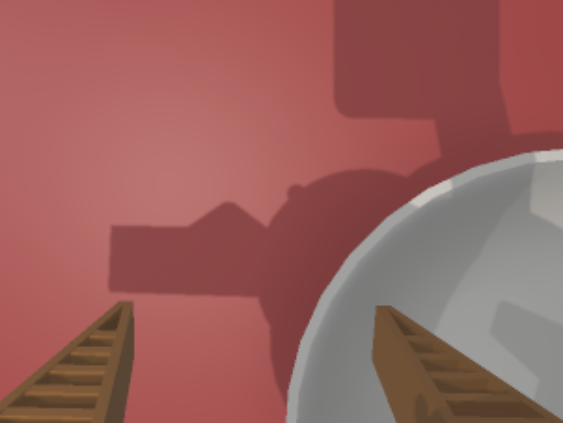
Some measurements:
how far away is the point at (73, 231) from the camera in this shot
23.8 centimetres
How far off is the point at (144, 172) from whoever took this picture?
23.7 centimetres
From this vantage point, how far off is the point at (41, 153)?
23.4 centimetres
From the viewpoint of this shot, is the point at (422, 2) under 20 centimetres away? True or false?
false
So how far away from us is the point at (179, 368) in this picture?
24.6 centimetres
